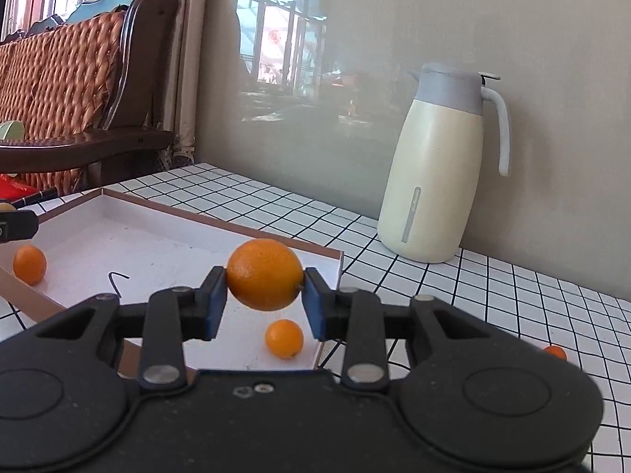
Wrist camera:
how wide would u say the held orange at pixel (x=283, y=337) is 3.2 cm.
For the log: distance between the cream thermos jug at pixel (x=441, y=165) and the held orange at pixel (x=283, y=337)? 30.2 cm.
